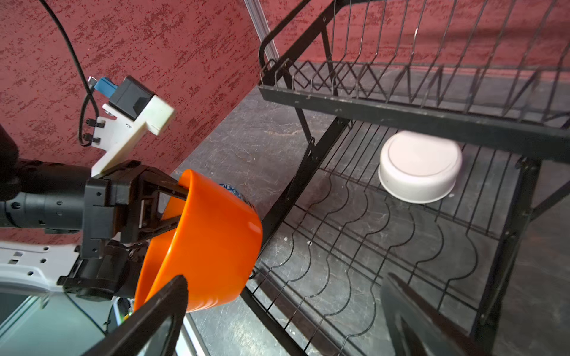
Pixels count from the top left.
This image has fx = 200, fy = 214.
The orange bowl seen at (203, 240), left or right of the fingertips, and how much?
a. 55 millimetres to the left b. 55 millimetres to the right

a

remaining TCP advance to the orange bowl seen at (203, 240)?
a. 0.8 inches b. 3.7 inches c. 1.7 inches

c

